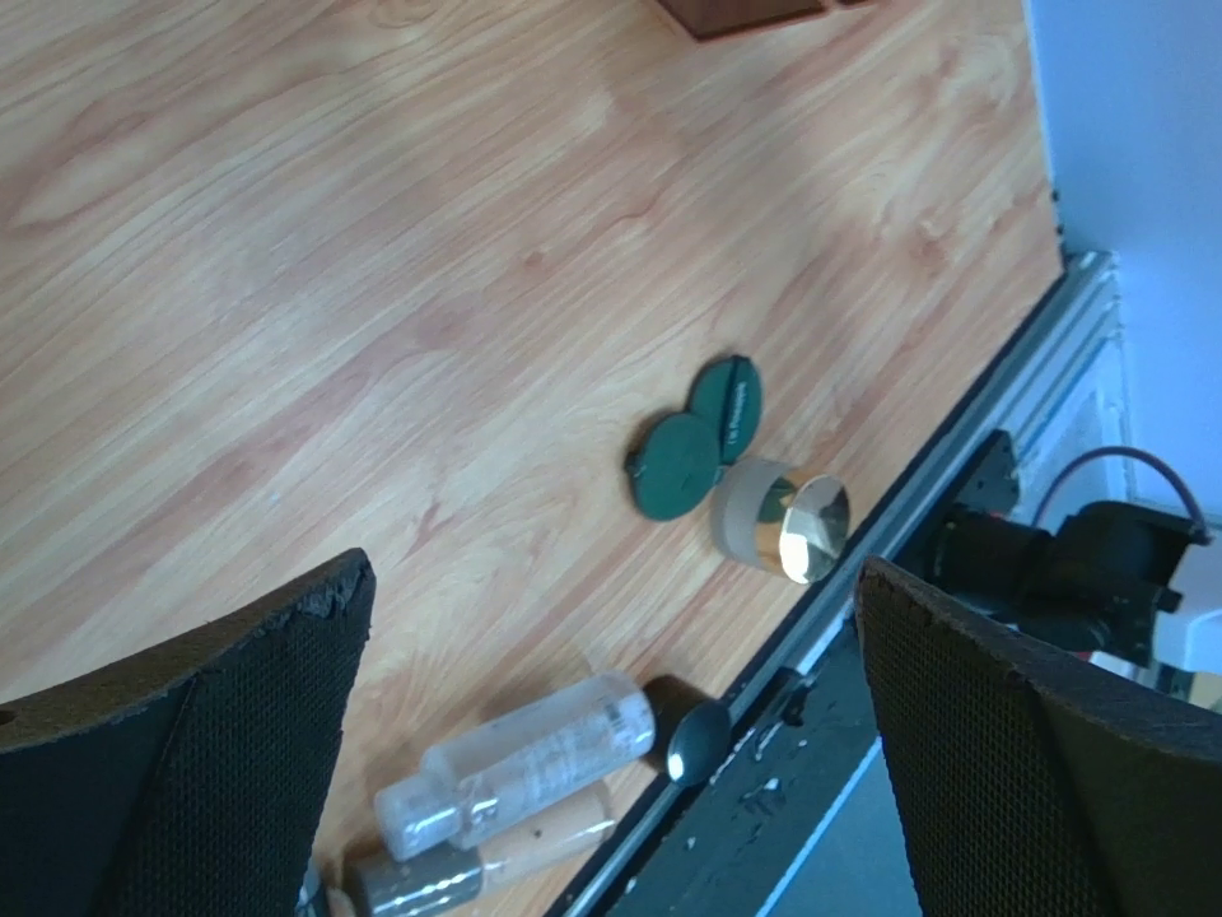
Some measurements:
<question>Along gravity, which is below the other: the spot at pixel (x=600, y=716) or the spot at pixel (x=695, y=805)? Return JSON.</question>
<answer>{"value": "spot at pixel (x=695, y=805)"}</answer>
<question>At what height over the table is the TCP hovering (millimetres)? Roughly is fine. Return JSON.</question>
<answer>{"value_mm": 169}</answer>
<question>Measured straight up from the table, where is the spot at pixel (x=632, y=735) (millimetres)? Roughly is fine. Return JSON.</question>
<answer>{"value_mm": 39}</answer>
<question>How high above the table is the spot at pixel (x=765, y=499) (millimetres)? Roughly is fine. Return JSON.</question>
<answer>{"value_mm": 28}</answer>
